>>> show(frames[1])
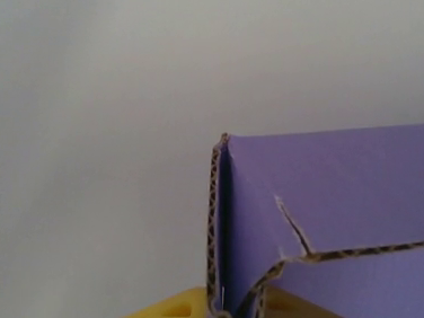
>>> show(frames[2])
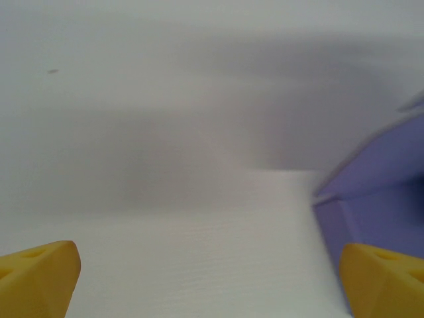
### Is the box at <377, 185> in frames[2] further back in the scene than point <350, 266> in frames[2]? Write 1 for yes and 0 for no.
1

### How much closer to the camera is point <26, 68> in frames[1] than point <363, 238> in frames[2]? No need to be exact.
0.04m.

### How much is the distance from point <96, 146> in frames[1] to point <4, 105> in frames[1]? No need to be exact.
Around 0.05m.

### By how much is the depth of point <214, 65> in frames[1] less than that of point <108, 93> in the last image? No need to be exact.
0.04m.

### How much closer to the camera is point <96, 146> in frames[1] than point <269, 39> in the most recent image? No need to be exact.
0.09m.

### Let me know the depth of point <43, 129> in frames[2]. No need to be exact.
Around 0.22m.

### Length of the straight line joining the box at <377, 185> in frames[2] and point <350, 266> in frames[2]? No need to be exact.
Around 0.19m.

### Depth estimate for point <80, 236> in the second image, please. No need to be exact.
Around 0.20m.

